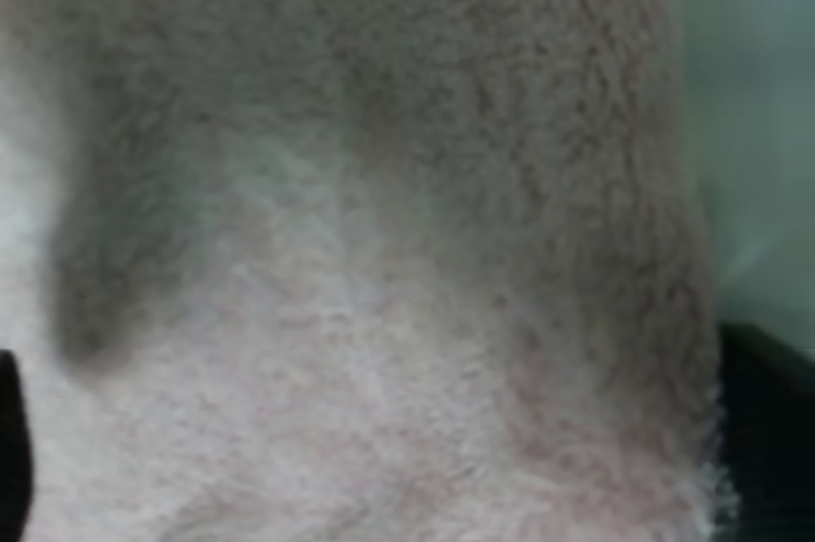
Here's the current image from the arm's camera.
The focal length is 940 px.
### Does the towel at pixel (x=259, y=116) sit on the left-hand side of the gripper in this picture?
Yep.

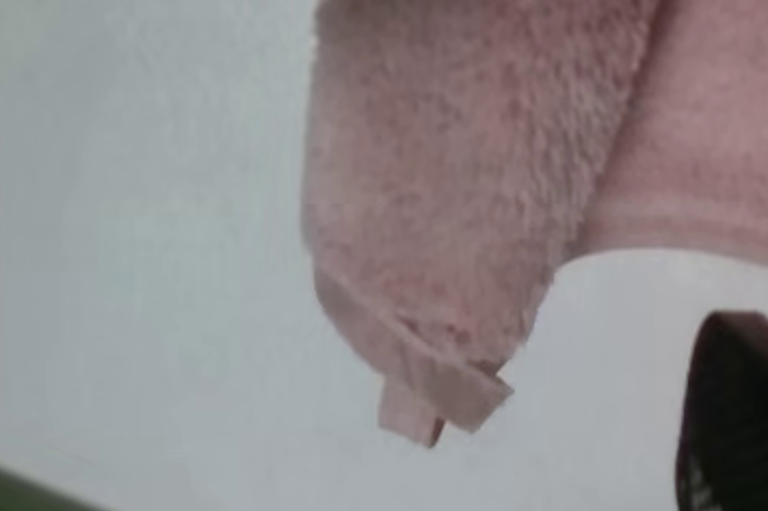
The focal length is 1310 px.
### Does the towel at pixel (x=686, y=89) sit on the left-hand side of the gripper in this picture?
Nope.

